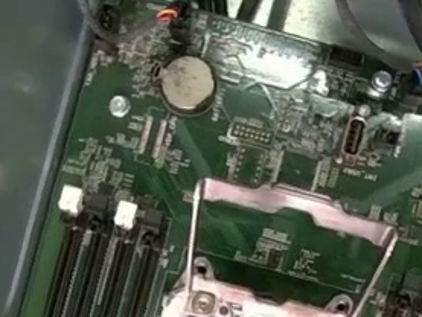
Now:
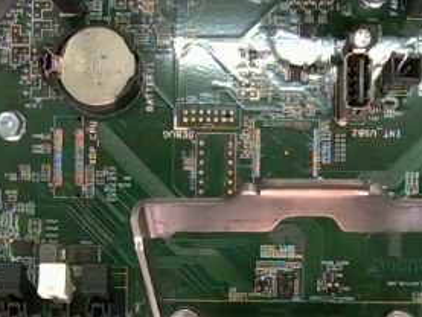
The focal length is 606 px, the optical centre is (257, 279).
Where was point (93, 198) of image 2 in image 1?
[161, 168]
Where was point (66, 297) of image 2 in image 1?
[130, 227]
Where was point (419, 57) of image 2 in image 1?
[399, 132]
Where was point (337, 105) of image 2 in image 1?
[338, 149]
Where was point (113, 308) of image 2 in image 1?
[158, 242]
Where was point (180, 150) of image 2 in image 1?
[227, 151]
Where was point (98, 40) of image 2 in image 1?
[193, 66]
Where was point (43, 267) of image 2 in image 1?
[122, 203]
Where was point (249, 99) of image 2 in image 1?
[281, 130]
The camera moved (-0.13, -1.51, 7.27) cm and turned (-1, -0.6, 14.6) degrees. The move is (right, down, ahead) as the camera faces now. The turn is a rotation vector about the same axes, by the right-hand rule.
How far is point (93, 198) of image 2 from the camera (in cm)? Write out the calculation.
In image 1: (161, 168)
Lens distortion: small
With the camera's turn undone = (161, 168) rotated by (1, 0.6, -14.6) degrees = (141, 184)
Shift in x = 141 - 93 = 48 px
Pixels from centre = 141 - 257 = -116 px
Depth = (focal length * move right - pixels from centre * move ahead) / shift = (606 * (-0.13) - (-116) * 7.27) / 48 = (-78.78 - (-843.32)) / 48 = 764.54 / 48 = 15.9 cm
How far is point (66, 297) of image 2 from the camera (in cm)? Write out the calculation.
In image 1: (130, 227)
Lens distortion: small
With the camera's turn undone = (130, 227) rotated by (1, 0.6, -14.6) degrees = (126, 249)
Shift in x = 126 - 66 = 60 px
Pixels from centre = 126 - 257 = -131 px
Depth = (focal length * move right - pixels from centre * move ahead) / shift = (606 * (-0.13) - (-131) * 7.27) / 60 = (-78.78 - (-952.37)) / 60 = 873.59 / 60 = 14.6 cm
